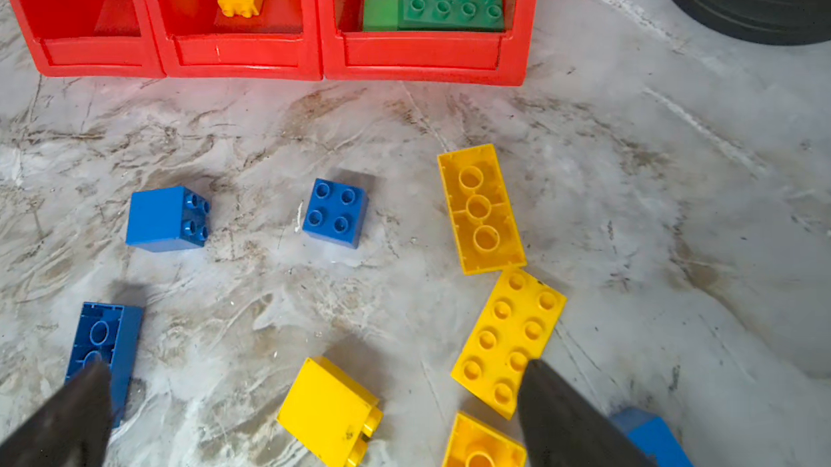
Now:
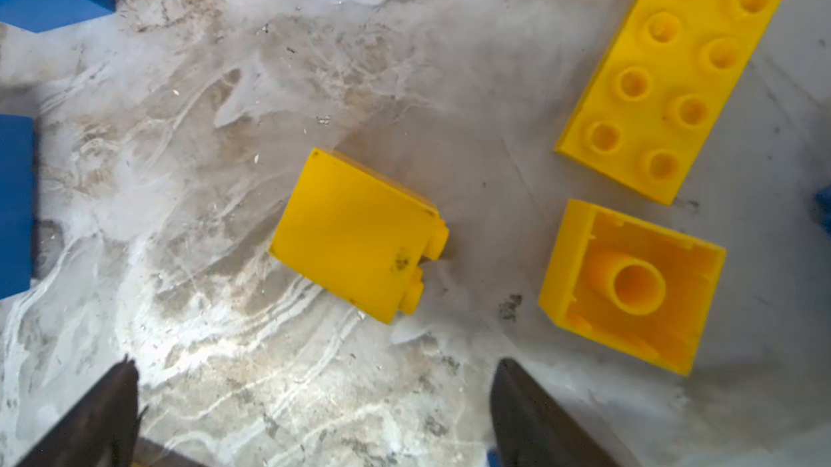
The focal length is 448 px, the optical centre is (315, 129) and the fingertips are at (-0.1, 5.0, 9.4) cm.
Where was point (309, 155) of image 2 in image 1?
[307, 357]
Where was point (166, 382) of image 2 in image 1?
out of view
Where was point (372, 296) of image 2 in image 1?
[331, 456]
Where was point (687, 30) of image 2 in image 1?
[515, 313]
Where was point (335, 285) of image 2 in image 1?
[311, 446]
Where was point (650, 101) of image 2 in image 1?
[498, 352]
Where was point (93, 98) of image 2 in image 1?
[181, 299]
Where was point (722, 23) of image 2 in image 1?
[533, 312]
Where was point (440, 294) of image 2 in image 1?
[379, 465]
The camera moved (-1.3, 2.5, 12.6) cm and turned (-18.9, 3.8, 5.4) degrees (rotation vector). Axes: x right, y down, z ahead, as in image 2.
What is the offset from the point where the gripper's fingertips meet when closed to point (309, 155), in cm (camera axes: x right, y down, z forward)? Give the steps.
Same point in image 1: (307, 357)
Lens distortion: small, but non-square pixels can throw off triangulation
Depth by eye ≈ 15.8 cm
Right of the camera = (x - centre x) · depth / focal length = (309 - 315) · 15.8 / 448 = -0.2 cm
Down from the camera = (y - centre y) · depth / focal length = (155 - 129) · 15.8 / 448 = 0.9 cm
Offset = (right, down, depth) - fingertips = (-0.2, 0.9, 15.8) - (-0.1, 5.0, 9.4) = (-0.1, -4.1, 6.4) cm
Would closing now pinch that exact spot? no
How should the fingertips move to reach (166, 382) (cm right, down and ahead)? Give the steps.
Same point in image 1: out of view, so can't triangulate
Depth by eye ≈ 16.5 cm
Right of the camera ≈ -5.5 cm
Down from the camera ≈ 8.7 cm
Offset = (right, down, depth) - fingertips = (-5.5, 8.7, 16.5) - (-0.1, 5.0, 9.4) = (-5.4, 3.7, 7.1) cm
Would closing now pinch that exact spot? no
